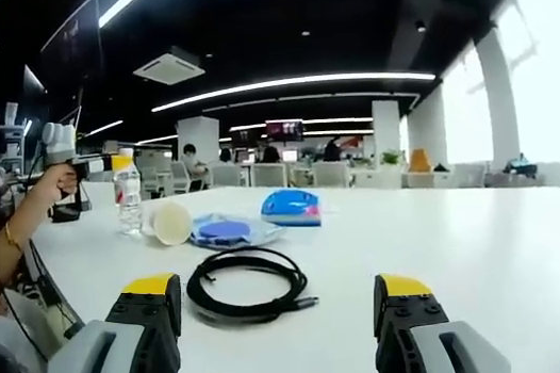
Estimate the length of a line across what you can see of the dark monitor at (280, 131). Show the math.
Physical size: about 64.5 cm
Edges: (266, 131), (302, 131)
Size in pixels = 302 - 266 = 36 px
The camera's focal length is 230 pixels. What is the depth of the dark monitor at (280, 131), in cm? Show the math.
Depth = focal length * physical size / size in pixels = 230 * 64.5 / 36 = 412.1 cm
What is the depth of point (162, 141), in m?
5.02
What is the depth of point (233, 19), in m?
2.43
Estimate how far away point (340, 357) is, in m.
0.12
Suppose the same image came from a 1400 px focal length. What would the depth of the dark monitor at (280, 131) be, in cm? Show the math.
Depth = focal length * physical size / size in pixels = 1400 * 64.5 / 36 = 2508.3 cm
